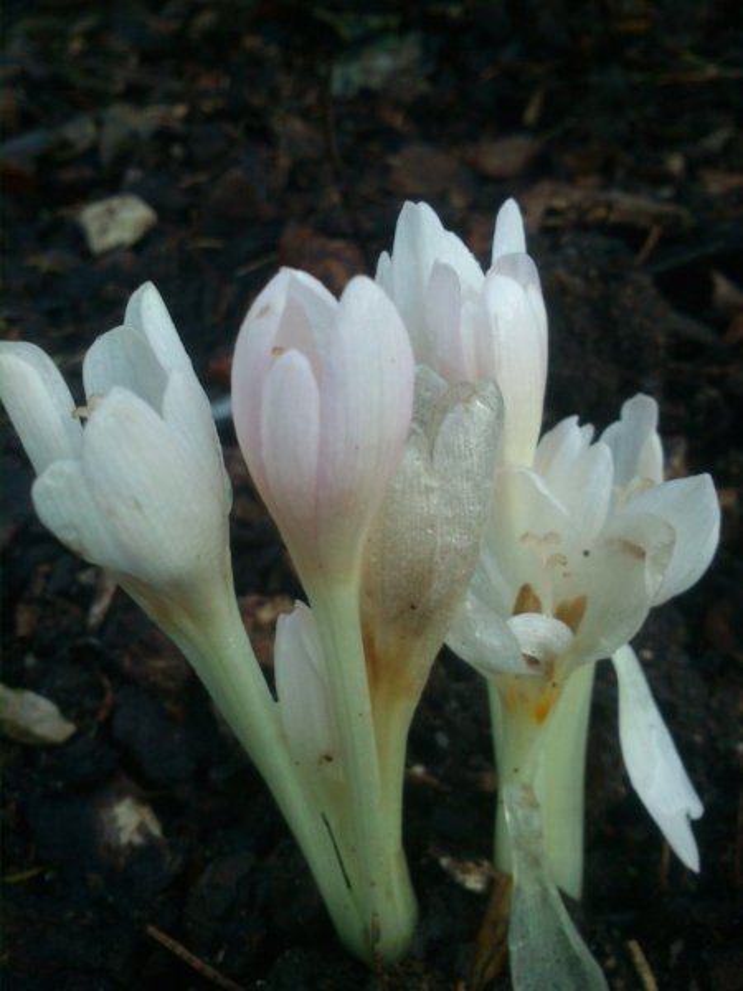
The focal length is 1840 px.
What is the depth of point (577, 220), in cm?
53.8
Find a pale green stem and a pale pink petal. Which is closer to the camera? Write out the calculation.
Pale green stem: at (367, 783), depth ≈ 30.4 cm
Pale pink petal: at (362, 408), depth ≈ 27.1 cm
Comparison: 27.1 < 30.4
Answer: pale pink petal
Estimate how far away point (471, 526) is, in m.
0.29
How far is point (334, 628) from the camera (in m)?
0.29
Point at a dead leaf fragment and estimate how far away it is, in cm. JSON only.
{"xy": [116, 222], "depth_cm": 56.7}
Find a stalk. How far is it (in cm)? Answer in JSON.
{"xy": [261, 740], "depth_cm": 30.8}
